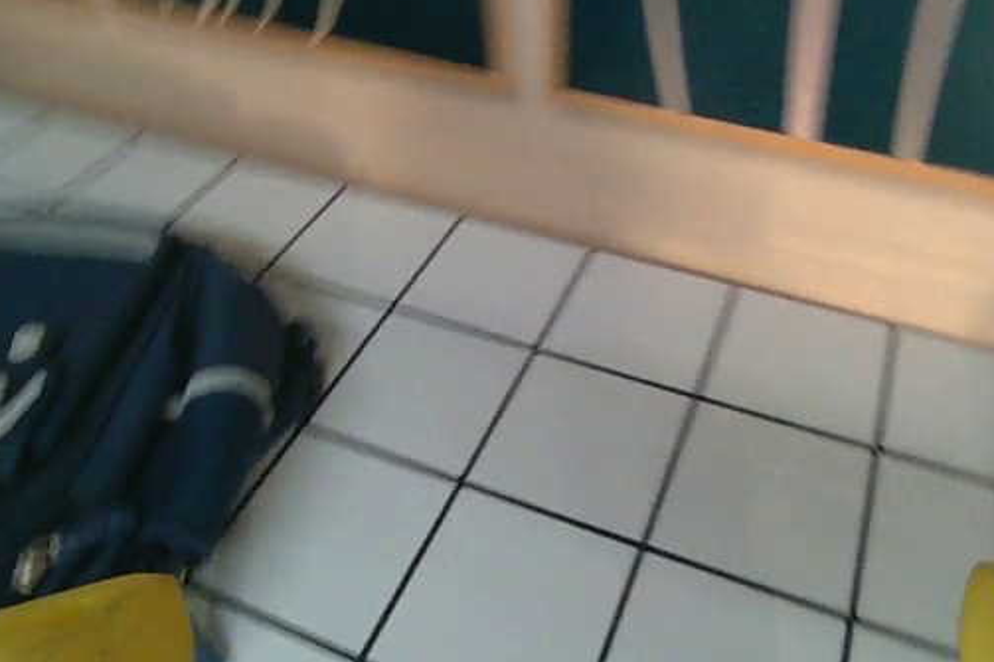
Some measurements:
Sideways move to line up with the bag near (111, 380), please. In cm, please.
22.1 cm to the left.

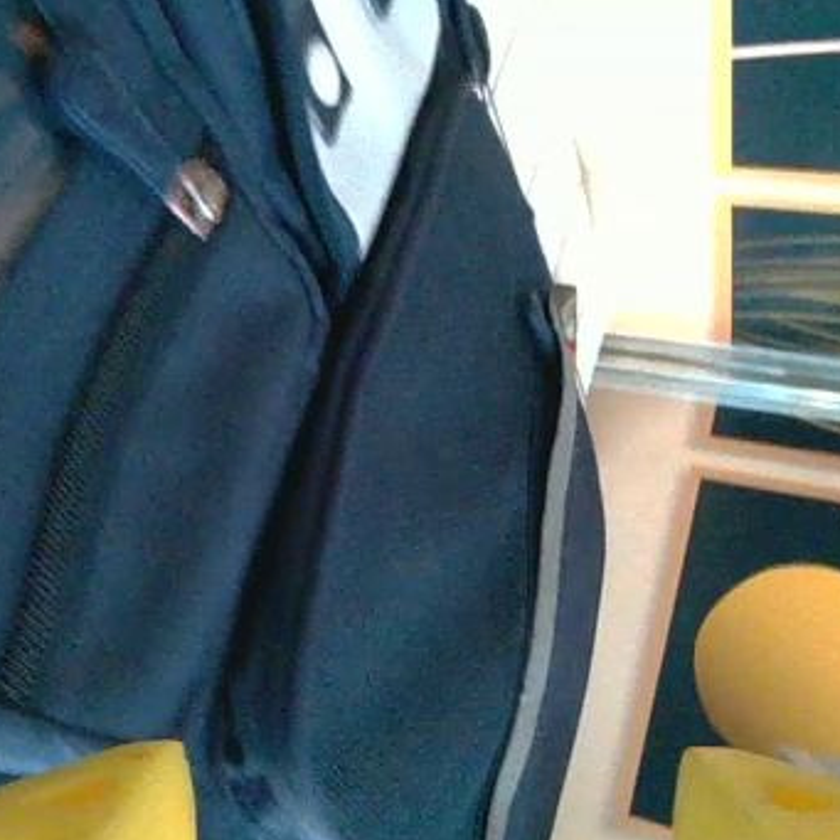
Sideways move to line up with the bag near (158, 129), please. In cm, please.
4.9 cm to the left.

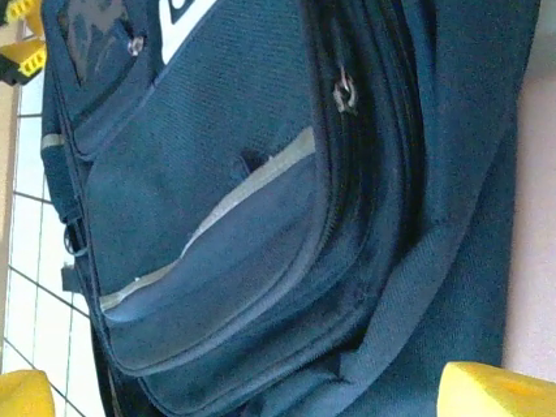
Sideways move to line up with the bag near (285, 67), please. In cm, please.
1.9 cm to the right.

